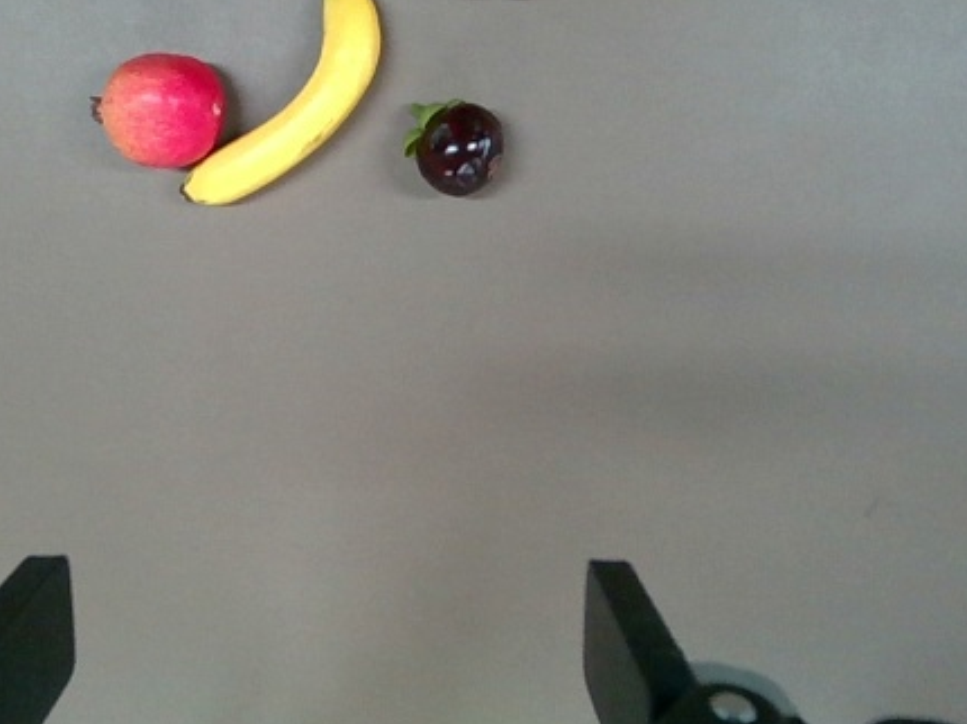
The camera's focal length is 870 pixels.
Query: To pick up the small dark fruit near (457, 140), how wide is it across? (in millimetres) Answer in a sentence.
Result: Side to side, the width of the small dark fruit near (457, 140) is about 65 mm.
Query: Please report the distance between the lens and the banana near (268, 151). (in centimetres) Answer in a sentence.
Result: The camera sees the banana near (268, 151) at a depth of 58.2 cm.
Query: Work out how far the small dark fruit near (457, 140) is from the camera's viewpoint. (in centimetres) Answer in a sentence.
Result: In this image, the depth of the small dark fruit near (457, 140) is roughly 56.0 cm.
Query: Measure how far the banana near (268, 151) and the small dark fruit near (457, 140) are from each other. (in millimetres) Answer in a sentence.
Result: In the real scene, the banana near (268, 151) and the small dark fruit near (457, 140) are separated by 126 mm, point to point.
